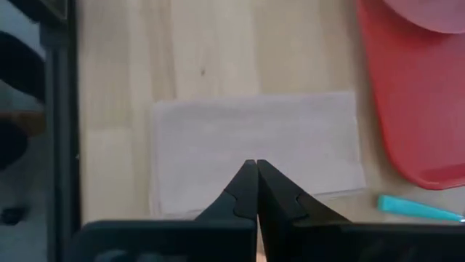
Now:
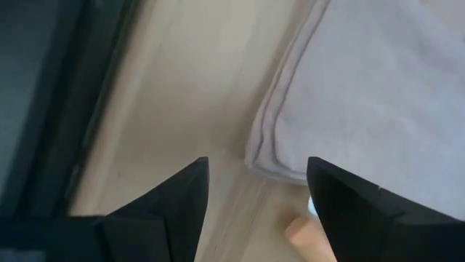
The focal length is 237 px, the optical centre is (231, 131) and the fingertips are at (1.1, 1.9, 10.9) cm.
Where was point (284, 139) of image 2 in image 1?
[165, 201]
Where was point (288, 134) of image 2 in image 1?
[167, 196]
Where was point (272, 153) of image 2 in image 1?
[160, 211]
